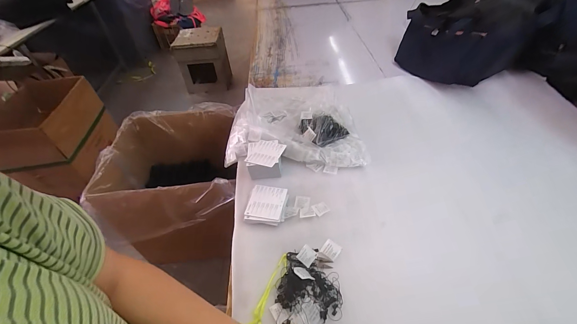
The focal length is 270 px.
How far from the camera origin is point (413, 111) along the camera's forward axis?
1089mm

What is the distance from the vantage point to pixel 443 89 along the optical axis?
108.1cm

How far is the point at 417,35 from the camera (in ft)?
3.971

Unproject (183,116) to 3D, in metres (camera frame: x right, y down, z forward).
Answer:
(-0.548, -0.234, 1.412)

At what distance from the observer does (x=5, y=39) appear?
1805mm

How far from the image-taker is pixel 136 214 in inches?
42.18

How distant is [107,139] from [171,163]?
1.764 ft

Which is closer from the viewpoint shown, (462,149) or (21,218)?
(21,218)

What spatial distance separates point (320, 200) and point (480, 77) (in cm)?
81.6

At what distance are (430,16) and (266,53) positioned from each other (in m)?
0.818

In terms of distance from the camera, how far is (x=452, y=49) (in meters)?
1.047

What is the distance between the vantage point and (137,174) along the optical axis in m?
1.444

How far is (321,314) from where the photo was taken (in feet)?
1.731

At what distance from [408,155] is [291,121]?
0.497 metres

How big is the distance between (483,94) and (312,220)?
856mm

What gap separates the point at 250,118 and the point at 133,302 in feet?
2.166

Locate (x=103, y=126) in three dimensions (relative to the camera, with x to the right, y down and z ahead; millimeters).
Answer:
(-1199, -229, 1762)

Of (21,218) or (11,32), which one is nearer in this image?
(21,218)

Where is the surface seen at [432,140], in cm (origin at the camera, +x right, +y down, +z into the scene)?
(56.2, -8.5, 105.7)

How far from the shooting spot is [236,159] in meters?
0.870

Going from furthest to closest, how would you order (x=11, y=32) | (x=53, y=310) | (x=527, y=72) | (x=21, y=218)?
(x=11, y=32) → (x=527, y=72) → (x=21, y=218) → (x=53, y=310)

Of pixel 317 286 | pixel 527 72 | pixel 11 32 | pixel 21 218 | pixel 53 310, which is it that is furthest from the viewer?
pixel 11 32

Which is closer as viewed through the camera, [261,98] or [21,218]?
[21,218]
